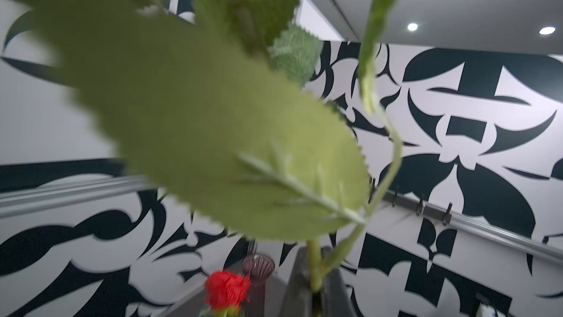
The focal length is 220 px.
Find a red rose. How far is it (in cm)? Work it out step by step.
Position in the image: (225, 286)
Opposite edges: (207, 291), (248, 288)
Apparent size = sqrt((248 - 207)**2 + (291 - 288)**2) = 41 px
Actual size ~ 7.0 cm
Depth = focal length * actual size / apparent size = 220 * 7.0 / 41 = 37.6 cm
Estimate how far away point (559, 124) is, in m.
0.582
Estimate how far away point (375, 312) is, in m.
0.788
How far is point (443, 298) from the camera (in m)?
0.696
